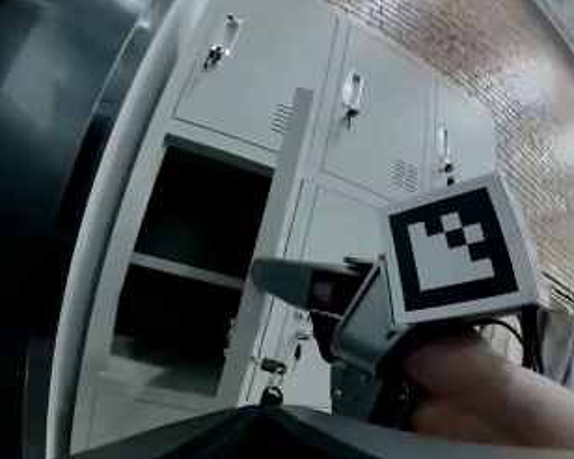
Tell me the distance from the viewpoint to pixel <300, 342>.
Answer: about 48.9 cm
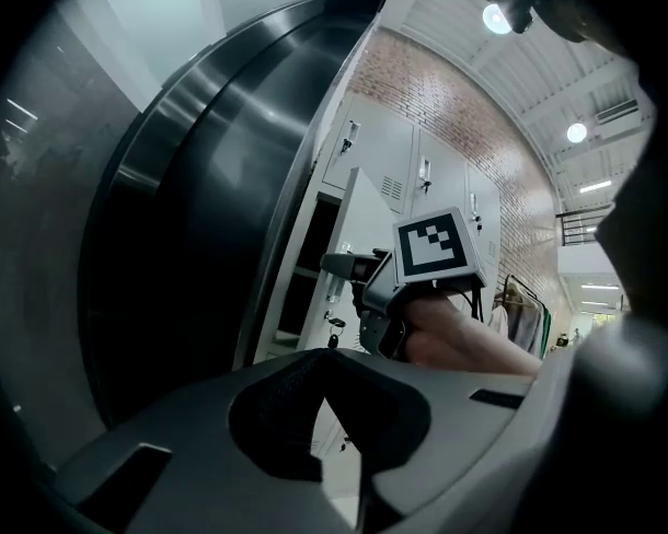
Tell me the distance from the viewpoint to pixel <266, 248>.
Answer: about 24.0 cm
